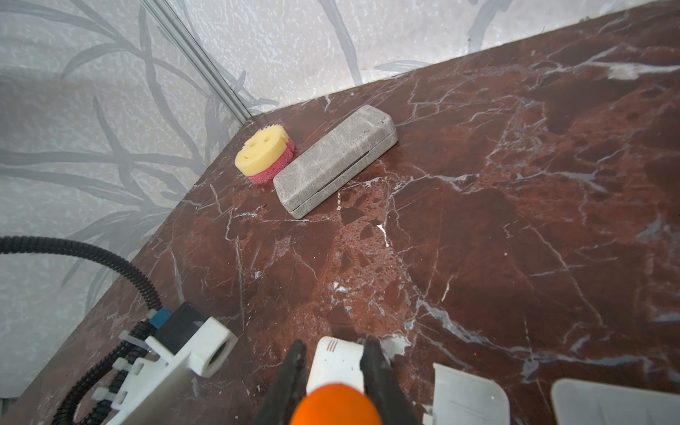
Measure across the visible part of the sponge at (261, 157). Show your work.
Actual size ≈ 9.4 cm
Edges: (244, 174), (287, 134)
Size in the image = √((287 - 244)² + (174 - 134)²) = 59 px
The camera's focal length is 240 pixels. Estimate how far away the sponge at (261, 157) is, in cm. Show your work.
Depth = focal length · actual size / size in the image = 240 · 9.4 / 59 = 38.2 cm
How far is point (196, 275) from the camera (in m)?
0.343
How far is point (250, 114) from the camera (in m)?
0.718
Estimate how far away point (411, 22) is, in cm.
37.2
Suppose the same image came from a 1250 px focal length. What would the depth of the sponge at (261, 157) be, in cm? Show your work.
Depth = focal length · actual size / size in the image = 1250 · 9.4 / 59 = 199.2 cm
